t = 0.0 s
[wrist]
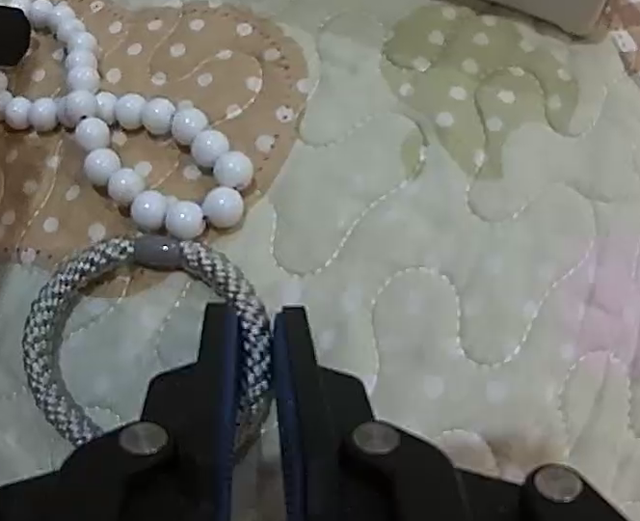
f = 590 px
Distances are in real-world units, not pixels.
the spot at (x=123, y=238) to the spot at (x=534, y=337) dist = 10.0 cm.
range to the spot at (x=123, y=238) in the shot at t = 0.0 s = 13.7 cm.
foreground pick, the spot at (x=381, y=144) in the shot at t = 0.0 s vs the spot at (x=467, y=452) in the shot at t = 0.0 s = The spot at (x=467, y=452) in the shot at t = 0.0 s.
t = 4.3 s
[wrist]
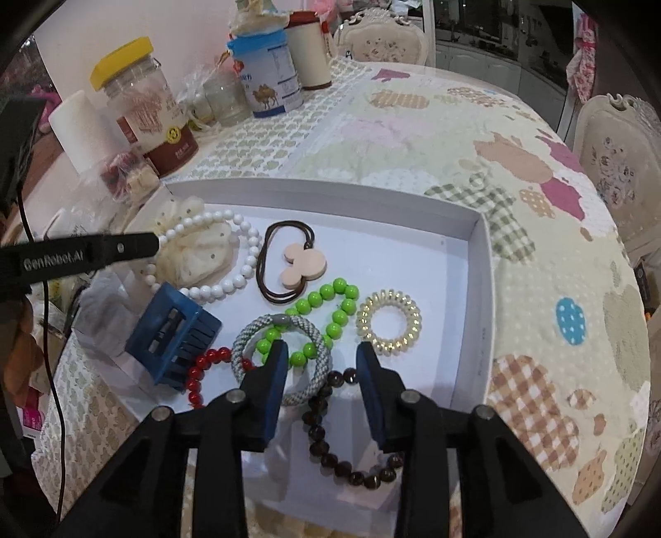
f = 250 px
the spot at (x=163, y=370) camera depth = 13.2 cm.
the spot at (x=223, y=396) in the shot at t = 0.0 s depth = 9.6 cm.
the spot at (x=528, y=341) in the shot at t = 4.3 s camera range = 12.8 cm.
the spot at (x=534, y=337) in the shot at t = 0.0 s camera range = 13.0 cm.
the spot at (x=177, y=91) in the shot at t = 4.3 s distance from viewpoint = 36.2 cm.
